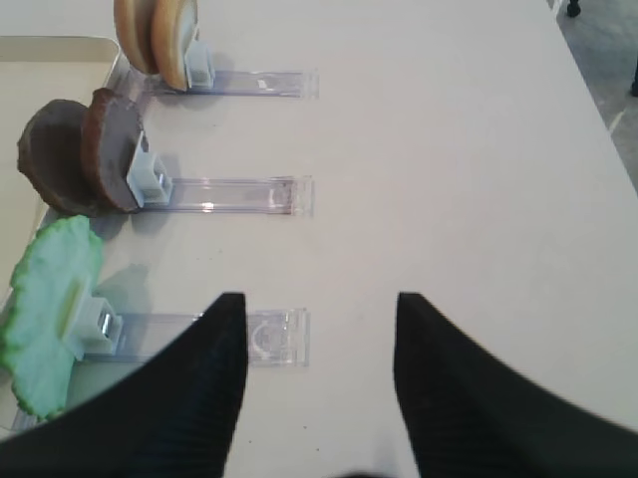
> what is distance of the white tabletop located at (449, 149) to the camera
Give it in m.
approximately 0.440 m
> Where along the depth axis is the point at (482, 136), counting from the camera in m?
approximately 0.450 m
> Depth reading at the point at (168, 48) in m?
approximately 0.422 m
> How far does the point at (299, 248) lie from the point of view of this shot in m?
approximately 0.378 m
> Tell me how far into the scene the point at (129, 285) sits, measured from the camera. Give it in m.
approximately 0.359 m
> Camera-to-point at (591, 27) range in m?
approximately 1.937 m
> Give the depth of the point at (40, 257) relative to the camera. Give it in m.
approximately 0.257 m
